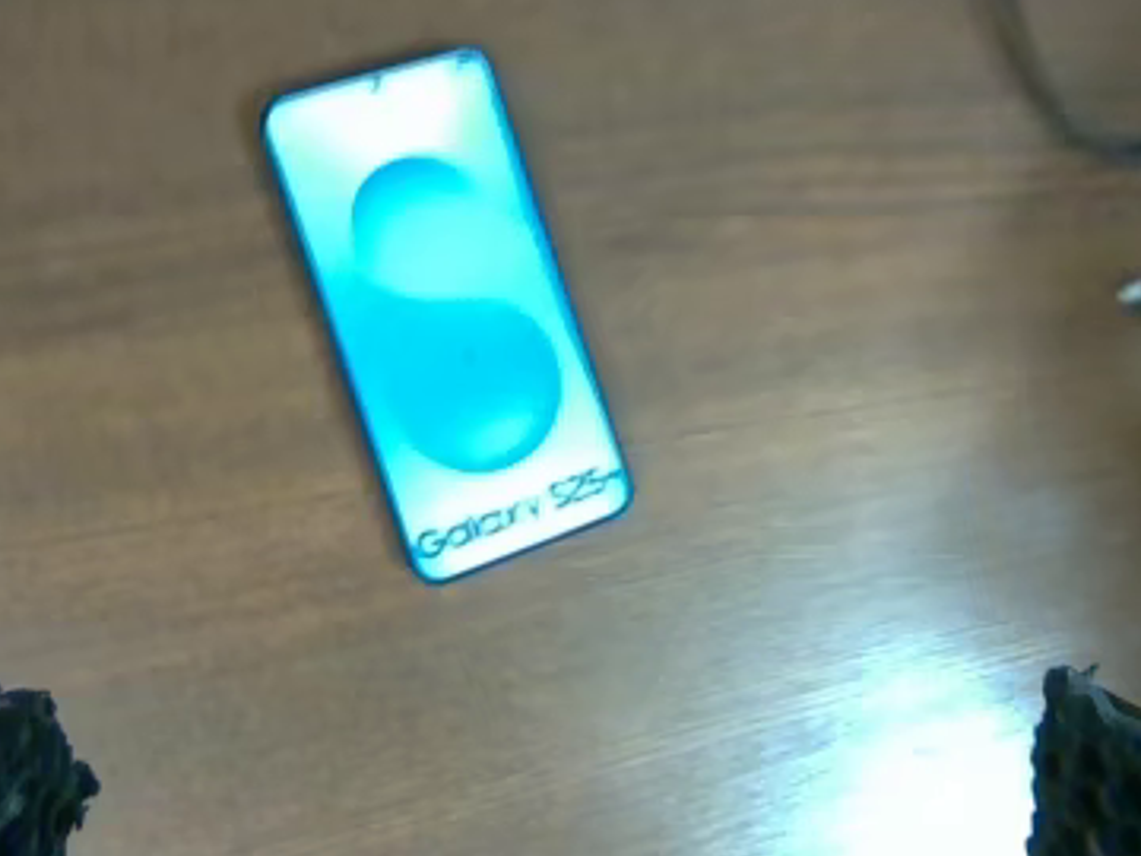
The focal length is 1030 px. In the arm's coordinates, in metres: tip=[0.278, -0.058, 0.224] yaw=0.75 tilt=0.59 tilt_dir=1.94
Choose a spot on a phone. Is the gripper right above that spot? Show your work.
Phone: pixel (391, 141)
Going straight down, the gripper lands at: (371, 554)
Gap right in the image ≈ 0.001 m
Gap up in the image ≈ 0.129 m
Image right, in the arm's axes = (cos(yaw), sin(yaw)) = (cos(0.75), sin(0.75)) = (0.732, 0.682)
Image up, in the arm's axes = (-sin(yaw), cos(yaw)) = (-0.682, 0.732)
Move = gap right * image right + gap up * image up = 0.001 * (0.732, 0.682) + 0.129 * (-0.682, 0.732) = (-0.087, 0.095) m
Target = tip + move = (0.278, -0.058) + (-0.087, 0.095) = (0.191, 0.037) m
Length of the move = sqrt((-0.087)^2 + 0.095^2) = 0.129 m
Lined up (within 0.02 m)? 0.129 >= 0.02, so no
